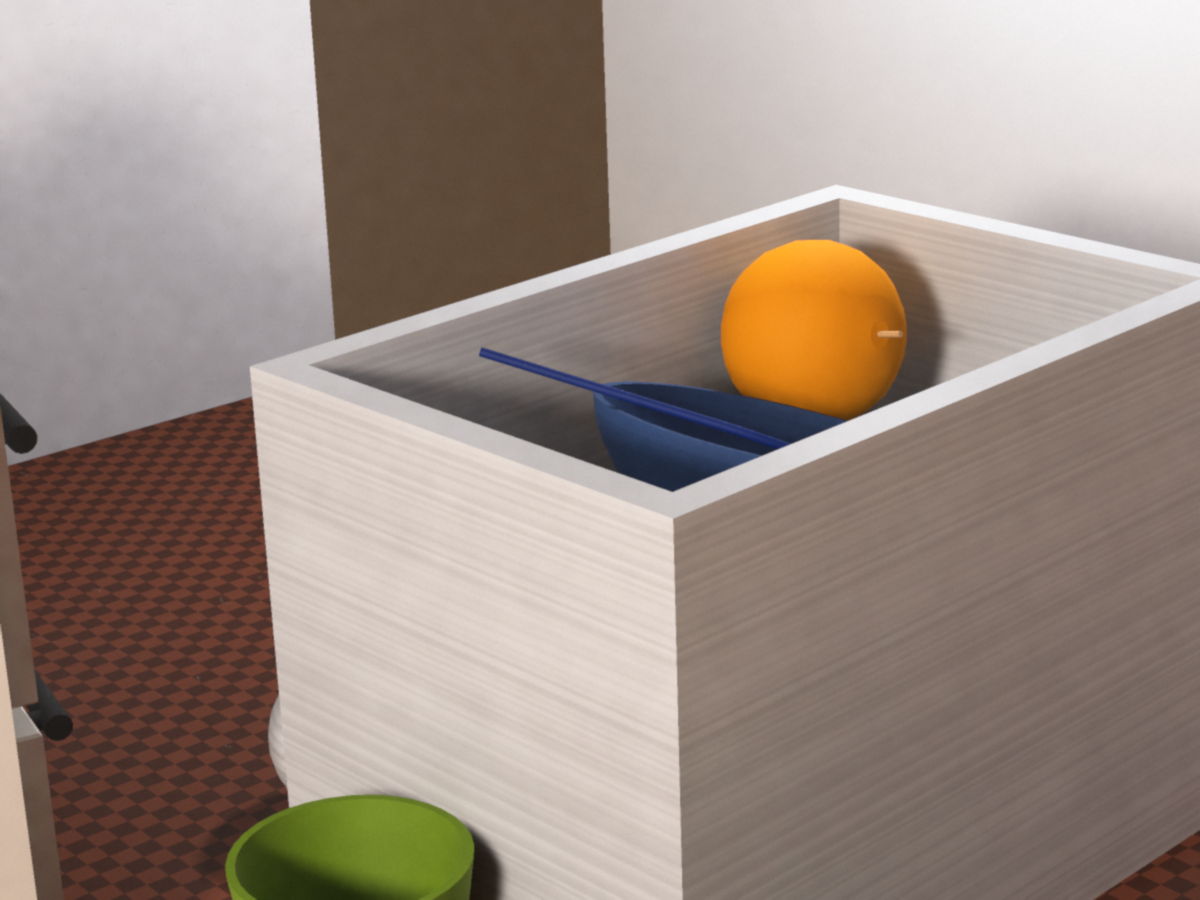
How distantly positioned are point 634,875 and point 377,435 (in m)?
0.161

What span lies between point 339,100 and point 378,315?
313 mm

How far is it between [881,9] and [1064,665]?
2.044 feet

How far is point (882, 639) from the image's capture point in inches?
30.69

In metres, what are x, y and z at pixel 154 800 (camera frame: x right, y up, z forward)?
(-0.182, -0.143, 1.005)

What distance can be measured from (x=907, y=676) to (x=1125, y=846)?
17.5 cm

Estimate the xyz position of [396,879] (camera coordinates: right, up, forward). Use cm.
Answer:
(-6.9, -14.5, 83.2)

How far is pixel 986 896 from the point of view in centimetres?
85.9

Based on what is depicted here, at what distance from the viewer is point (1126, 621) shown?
0.880 m

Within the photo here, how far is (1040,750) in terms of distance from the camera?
861mm

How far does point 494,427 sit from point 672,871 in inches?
8.54

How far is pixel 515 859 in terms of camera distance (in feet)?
2.617

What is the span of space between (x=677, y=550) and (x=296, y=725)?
0.227 m

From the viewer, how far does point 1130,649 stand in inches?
34.92

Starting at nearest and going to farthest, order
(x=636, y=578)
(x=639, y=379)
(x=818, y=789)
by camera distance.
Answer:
(x=636, y=578) → (x=818, y=789) → (x=639, y=379)

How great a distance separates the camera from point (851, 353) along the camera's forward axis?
3.022 ft

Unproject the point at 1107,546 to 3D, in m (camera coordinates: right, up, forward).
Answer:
(0.177, -0.034, 0.859)

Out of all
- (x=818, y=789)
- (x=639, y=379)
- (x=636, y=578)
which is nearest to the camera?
(x=636, y=578)

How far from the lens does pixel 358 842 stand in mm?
831

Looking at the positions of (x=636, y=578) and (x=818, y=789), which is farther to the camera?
(x=818, y=789)

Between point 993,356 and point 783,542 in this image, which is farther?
point 993,356

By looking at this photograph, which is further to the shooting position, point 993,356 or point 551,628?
point 993,356

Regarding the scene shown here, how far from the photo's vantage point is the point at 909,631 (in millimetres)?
789
